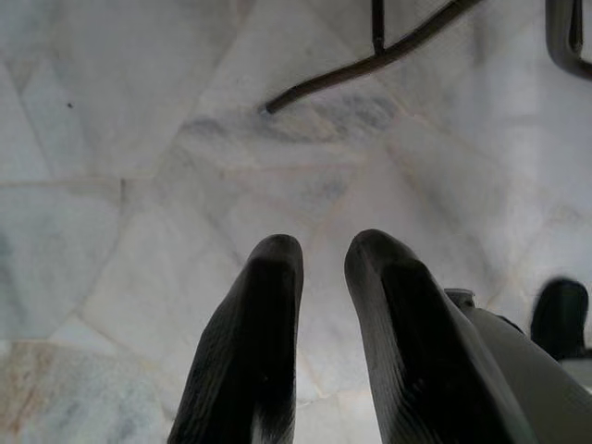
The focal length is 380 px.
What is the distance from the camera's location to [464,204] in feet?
2.10

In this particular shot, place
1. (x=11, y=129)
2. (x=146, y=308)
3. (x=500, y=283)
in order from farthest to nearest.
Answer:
(x=11, y=129), (x=146, y=308), (x=500, y=283)

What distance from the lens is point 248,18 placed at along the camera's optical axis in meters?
0.71

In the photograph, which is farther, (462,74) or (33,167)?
(33,167)

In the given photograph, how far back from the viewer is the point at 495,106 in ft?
2.11

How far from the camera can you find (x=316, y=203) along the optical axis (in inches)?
26.23

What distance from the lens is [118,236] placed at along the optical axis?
2.334 feet

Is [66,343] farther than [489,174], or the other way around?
[66,343]

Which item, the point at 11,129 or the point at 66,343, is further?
the point at 11,129

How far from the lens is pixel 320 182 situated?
670 millimetres

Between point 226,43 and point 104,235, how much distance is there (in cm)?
43.4

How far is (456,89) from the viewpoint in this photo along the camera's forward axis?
2.133 feet

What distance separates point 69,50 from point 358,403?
0.95 m

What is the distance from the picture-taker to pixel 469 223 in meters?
0.64

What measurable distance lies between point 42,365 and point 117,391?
161 mm

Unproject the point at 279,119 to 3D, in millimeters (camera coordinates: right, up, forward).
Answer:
(-35, 183, 681)

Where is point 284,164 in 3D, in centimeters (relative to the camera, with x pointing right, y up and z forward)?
(-2.7, 10.2, 67.7)

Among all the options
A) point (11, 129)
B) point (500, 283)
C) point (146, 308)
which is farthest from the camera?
point (11, 129)

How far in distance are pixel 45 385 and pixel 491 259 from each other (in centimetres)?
85.6

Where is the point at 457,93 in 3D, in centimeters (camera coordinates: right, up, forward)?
(27.4, 22.0, 65.0)

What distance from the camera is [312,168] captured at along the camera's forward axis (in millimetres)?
673

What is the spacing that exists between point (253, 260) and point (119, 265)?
712mm

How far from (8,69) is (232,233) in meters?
0.66
